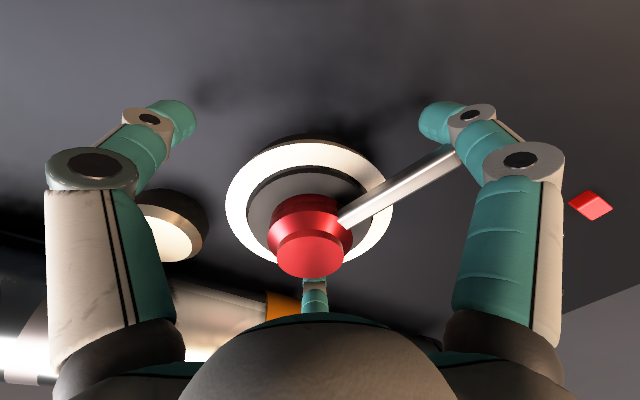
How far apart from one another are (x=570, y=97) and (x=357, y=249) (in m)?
0.186

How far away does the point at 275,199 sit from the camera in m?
0.159

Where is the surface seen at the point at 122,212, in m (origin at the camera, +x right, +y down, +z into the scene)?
(-0.059, 0.004, 0.069)

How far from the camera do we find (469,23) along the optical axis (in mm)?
130

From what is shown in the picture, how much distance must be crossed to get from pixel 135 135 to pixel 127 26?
0.269 feet

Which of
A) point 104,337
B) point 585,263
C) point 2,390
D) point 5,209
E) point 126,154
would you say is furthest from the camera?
point 2,390

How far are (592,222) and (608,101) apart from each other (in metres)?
0.144

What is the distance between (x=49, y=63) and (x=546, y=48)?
29.7 centimetres

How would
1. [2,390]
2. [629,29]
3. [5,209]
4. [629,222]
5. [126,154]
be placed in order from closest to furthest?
1. [126,154]
2. [629,29]
3. [5,209]
4. [629,222]
5. [2,390]

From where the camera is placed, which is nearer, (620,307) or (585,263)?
(585,263)

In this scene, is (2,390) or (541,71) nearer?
(541,71)

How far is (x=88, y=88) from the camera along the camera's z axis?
0.474ft

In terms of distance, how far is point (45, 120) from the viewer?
0.511 ft

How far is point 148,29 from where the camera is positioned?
0.127m

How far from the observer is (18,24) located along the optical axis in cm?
12.4

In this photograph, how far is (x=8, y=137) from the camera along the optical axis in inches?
6.38

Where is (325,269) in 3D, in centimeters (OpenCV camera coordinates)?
(0.4, 4.8, 15.8)

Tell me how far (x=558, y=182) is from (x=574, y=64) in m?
0.136

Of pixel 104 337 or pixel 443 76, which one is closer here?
pixel 104 337

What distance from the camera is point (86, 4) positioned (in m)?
0.120

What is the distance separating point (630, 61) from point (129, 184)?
0.923 ft

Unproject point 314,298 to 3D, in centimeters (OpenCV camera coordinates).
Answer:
(-0.4, 7.9, 18.3)

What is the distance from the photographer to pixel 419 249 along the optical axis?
25.5 cm
